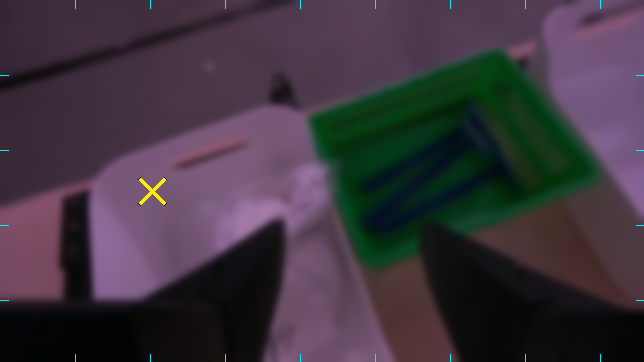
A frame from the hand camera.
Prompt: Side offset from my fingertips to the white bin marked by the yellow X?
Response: My estimate is 5 inches left.

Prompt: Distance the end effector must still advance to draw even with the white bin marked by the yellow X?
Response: Around 5 inches forward.

